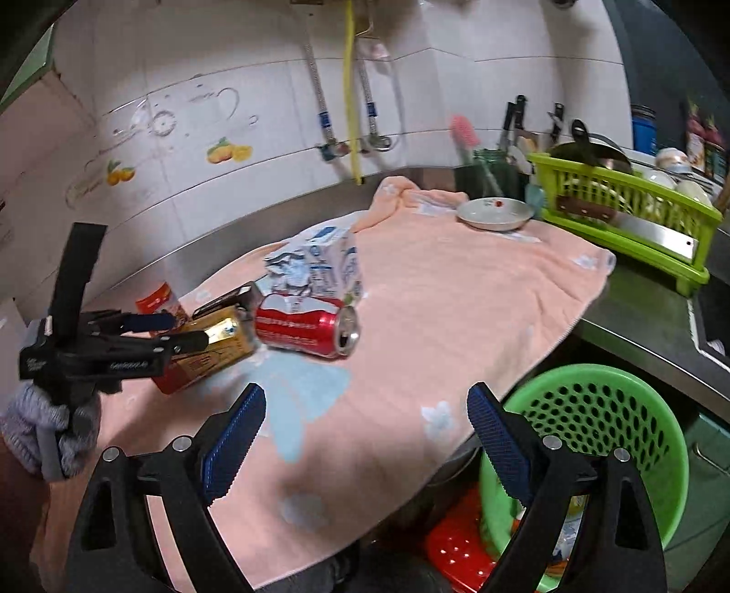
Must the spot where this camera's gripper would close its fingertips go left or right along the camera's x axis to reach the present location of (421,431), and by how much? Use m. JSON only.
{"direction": "right", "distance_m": 0.048}

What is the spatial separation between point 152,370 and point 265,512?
13.8 cm

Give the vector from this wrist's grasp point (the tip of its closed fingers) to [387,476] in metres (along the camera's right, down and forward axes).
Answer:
(0.018, 0.099, 0.070)

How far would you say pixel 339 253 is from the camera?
1.082ft

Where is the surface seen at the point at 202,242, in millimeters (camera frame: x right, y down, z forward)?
(-335, -139, 500)

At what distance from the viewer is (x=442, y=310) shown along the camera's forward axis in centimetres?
34.4

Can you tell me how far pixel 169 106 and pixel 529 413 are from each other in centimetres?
79.8

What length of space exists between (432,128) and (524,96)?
0.313 metres

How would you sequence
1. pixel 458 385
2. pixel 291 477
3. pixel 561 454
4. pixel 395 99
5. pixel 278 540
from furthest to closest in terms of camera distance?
pixel 395 99, pixel 458 385, pixel 291 477, pixel 278 540, pixel 561 454

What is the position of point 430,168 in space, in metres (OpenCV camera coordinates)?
(0.187, -0.400, 0.704)

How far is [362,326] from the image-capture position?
1.148 ft

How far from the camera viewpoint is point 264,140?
20.12 inches

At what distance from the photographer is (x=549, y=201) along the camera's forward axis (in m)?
0.433

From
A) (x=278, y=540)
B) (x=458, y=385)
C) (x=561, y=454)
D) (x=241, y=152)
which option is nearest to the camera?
(x=561, y=454)

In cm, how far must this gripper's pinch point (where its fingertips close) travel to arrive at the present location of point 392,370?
15.5

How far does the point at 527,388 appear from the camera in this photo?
26.2 cm

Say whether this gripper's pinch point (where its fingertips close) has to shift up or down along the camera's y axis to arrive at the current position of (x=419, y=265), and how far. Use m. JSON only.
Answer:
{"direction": "up", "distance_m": 0.109}

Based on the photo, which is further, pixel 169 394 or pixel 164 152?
pixel 164 152

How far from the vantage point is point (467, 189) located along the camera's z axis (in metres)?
0.670

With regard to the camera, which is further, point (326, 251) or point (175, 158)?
point (175, 158)

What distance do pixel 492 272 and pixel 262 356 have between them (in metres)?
0.349

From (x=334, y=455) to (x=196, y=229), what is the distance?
523 mm

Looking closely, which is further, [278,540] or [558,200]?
[558,200]

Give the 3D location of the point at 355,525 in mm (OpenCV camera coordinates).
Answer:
(-7, 174, 178)

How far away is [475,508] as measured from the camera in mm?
350

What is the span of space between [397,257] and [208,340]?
14.02 inches

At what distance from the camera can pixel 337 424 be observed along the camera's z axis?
23.6cm
